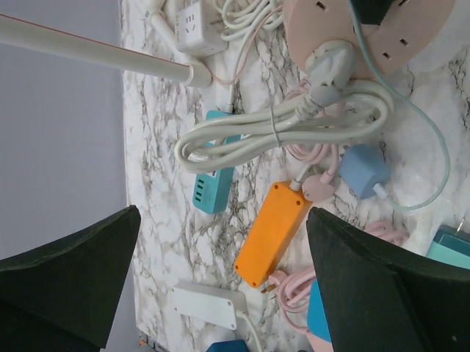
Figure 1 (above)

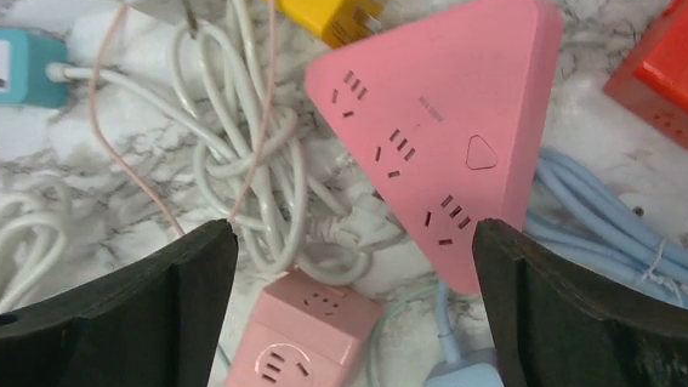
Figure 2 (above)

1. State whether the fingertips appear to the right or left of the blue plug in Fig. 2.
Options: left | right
right
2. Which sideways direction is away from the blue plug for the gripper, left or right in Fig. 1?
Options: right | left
left
